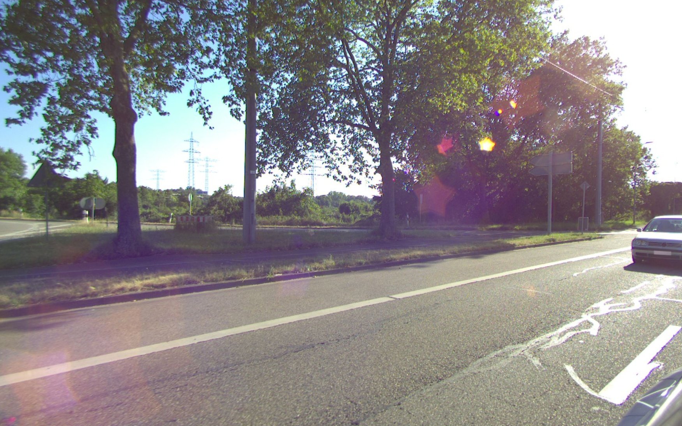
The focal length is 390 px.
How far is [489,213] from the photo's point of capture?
1485 inches

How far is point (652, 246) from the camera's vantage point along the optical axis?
11065 mm

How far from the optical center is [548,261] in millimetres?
11014

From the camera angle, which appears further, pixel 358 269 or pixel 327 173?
pixel 327 173

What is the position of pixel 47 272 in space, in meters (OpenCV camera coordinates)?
(-6.21, 1.21, 8.15)

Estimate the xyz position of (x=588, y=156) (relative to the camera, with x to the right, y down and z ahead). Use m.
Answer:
(23.90, -5.29, 37.54)

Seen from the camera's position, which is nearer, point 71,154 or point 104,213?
point 71,154

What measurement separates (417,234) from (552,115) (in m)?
22.2

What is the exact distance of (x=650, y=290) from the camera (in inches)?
287

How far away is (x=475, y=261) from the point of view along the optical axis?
11079mm

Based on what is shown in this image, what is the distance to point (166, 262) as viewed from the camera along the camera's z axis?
9.60 m

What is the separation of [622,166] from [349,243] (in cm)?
3564

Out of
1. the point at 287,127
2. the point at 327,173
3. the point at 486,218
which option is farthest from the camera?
the point at 486,218

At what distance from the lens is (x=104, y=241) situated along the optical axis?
1058 centimetres

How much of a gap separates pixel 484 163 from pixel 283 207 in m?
20.5

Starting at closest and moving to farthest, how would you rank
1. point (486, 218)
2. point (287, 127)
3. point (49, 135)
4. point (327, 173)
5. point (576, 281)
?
1. point (576, 281)
2. point (49, 135)
3. point (287, 127)
4. point (327, 173)
5. point (486, 218)

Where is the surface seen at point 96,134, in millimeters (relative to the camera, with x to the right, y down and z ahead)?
(-7877, -2444, 12412)

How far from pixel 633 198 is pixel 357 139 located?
1663 inches

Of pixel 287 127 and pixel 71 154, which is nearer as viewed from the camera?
pixel 71 154

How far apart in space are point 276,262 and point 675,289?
26.3 feet

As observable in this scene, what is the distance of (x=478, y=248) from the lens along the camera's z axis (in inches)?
538

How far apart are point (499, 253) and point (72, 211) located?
4450 cm

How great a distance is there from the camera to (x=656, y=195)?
5354 cm
